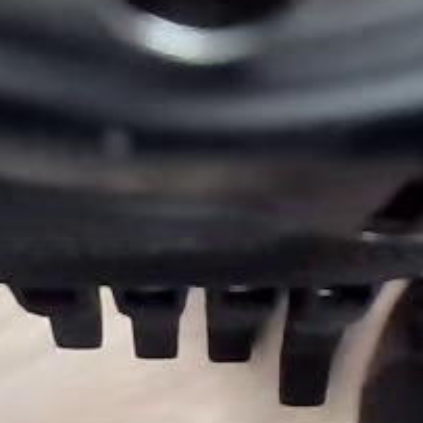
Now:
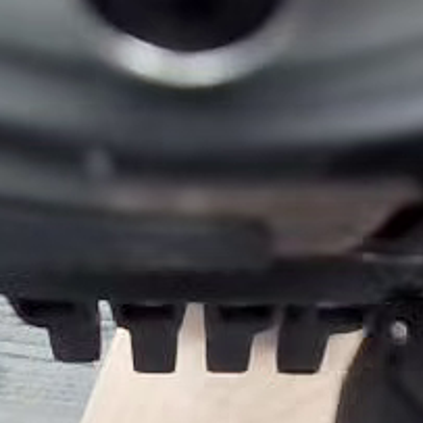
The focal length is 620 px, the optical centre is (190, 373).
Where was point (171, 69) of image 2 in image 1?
moved
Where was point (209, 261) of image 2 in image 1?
on the gripper
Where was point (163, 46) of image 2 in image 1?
moved
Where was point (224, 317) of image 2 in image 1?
on the gripper
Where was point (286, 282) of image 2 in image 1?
on the gripper
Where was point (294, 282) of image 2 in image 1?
on the gripper
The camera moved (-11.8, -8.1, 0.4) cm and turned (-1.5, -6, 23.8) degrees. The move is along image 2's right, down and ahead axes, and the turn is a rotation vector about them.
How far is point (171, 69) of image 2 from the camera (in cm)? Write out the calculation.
Match in image 1: it moved, so can't triangulate
Estimated depth ≈ 4.8 cm
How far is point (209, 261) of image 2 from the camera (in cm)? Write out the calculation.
Match in image 1: it moves with the camera, so can't triangulate
Estimated depth ≈ 6.8 cm
